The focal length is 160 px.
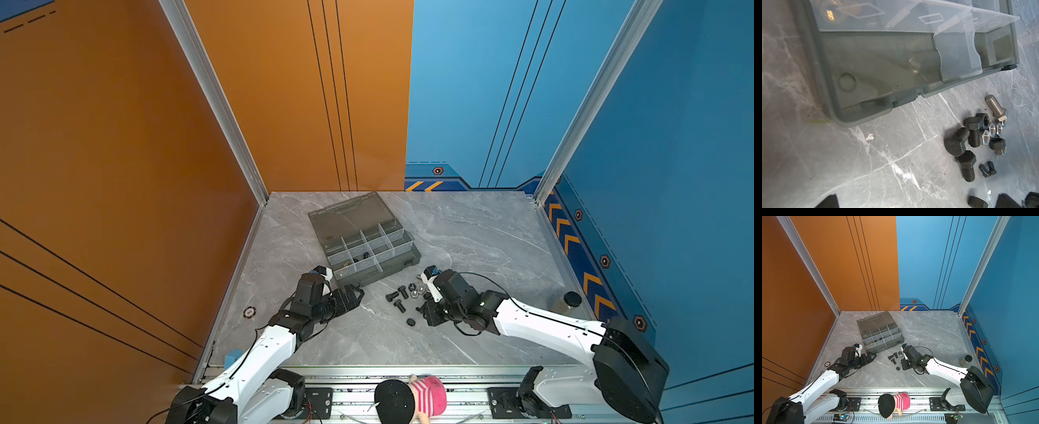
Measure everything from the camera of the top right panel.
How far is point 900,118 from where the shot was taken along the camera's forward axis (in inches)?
6.94

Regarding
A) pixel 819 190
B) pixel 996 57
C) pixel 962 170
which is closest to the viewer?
pixel 819 190

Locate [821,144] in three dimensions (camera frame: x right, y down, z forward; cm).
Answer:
(-6.0, 2.9, 13.3)

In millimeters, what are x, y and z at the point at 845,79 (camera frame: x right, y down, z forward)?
(-46, -19, 145)

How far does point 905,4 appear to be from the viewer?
122mm

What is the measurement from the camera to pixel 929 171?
0.195 metres

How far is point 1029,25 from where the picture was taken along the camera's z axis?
0.462 meters

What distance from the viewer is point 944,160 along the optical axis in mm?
210

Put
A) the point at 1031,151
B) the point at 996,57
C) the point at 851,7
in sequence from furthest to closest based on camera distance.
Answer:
the point at 1031,151, the point at 996,57, the point at 851,7

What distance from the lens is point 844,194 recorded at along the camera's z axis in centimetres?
13.9

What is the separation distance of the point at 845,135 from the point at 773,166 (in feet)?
0.159

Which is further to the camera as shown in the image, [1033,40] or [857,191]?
[1033,40]

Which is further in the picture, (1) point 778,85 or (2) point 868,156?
(2) point 868,156

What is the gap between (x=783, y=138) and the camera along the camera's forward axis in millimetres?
121

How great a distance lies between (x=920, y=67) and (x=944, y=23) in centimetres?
5.2

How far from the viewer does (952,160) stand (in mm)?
219

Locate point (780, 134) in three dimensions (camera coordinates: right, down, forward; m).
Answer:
(-0.080, 0.020, 0.120)

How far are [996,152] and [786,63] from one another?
0.328 metres

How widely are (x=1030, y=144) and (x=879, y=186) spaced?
454mm

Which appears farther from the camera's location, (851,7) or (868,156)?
(868,156)

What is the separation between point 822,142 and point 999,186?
32.4cm

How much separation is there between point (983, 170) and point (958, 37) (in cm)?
20.1

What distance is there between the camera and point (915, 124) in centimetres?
18.7
